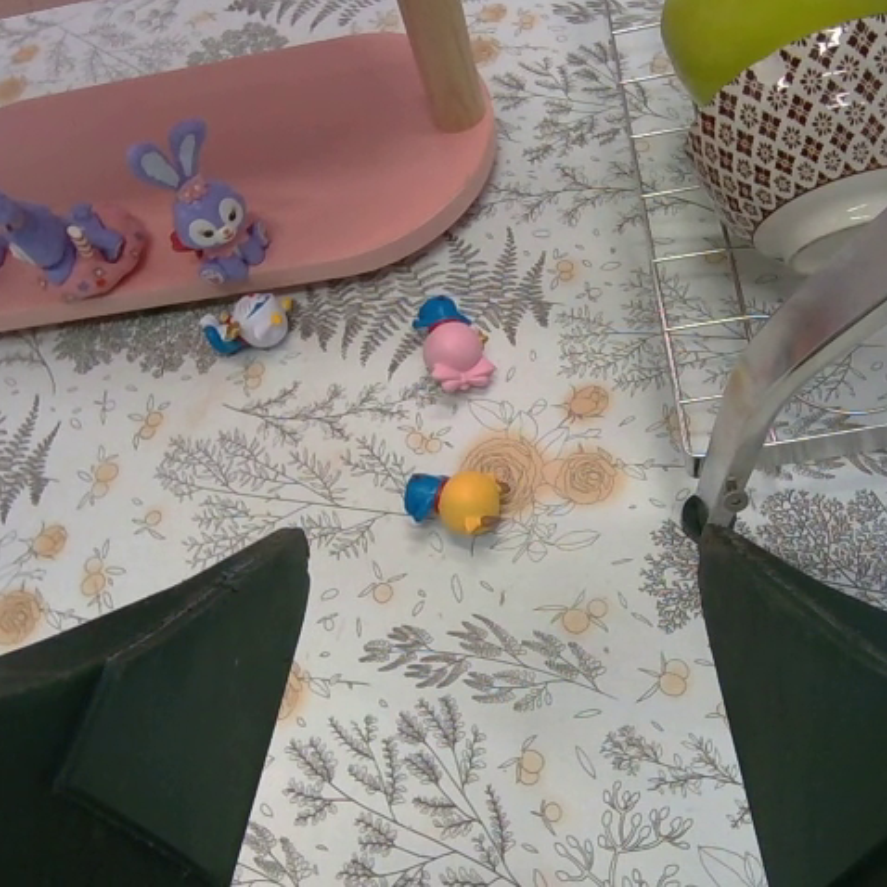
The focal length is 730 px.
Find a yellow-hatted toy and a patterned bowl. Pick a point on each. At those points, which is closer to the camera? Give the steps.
Yellow-hatted toy: at (464, 498), depth ≈ 31.9 cm
Patterned bowl: at (832, 125), depth ≈ 25.7 cm
Depths: 25.7 < 31.9
Answer: patterned bowl
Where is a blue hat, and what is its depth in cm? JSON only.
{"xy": [437, 310], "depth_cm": 36.7}
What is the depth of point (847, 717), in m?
0.083
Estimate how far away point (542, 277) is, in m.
0.393
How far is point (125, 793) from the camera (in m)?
0.078
